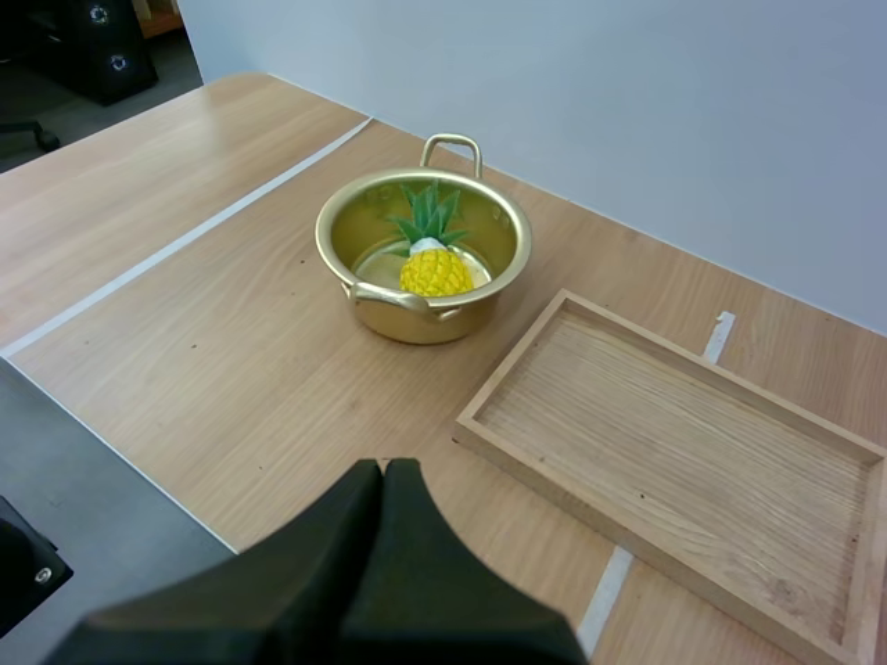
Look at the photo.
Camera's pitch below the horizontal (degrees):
50°
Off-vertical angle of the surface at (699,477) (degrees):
89°
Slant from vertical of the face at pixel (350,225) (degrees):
10°
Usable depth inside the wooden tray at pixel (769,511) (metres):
0.016 metres
